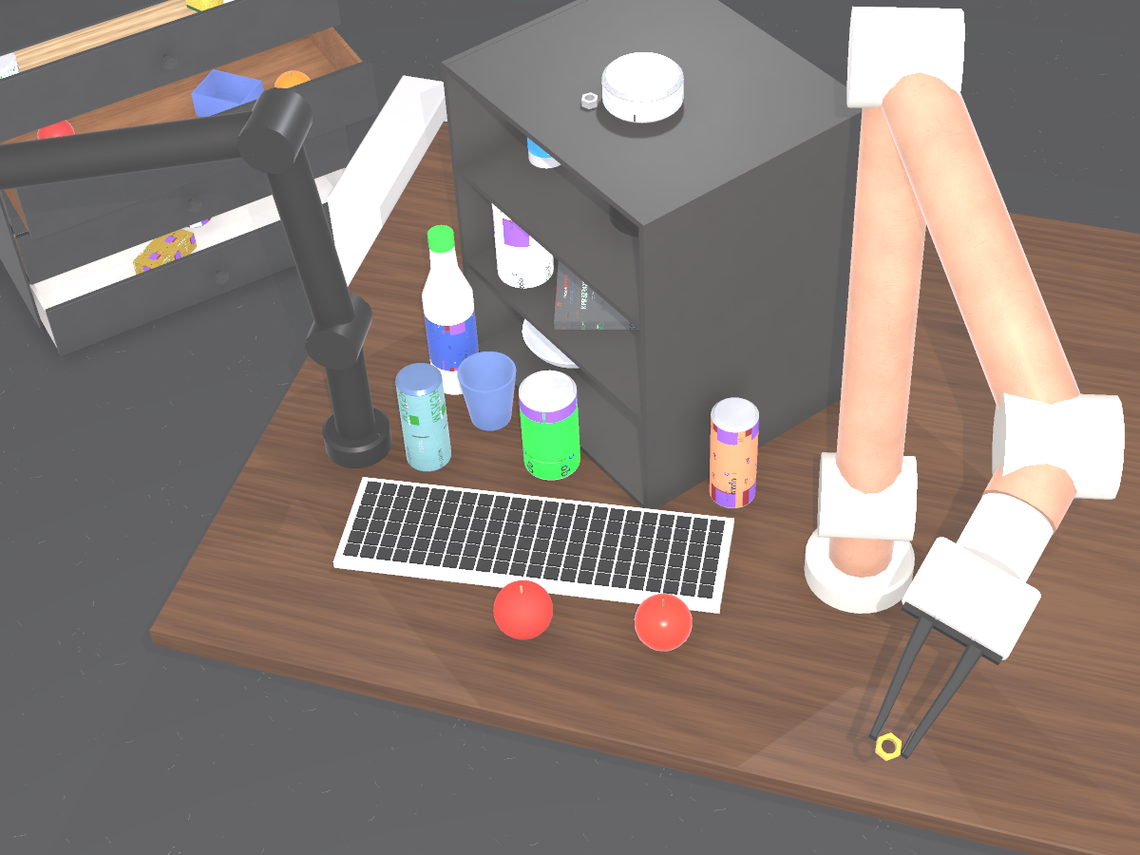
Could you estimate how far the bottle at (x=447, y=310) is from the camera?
Approximately 2.23 metres
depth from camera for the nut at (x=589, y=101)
Approximately 2.01 metres
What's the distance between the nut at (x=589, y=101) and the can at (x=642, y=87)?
Approximately 0.06 metres
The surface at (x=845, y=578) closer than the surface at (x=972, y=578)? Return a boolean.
False
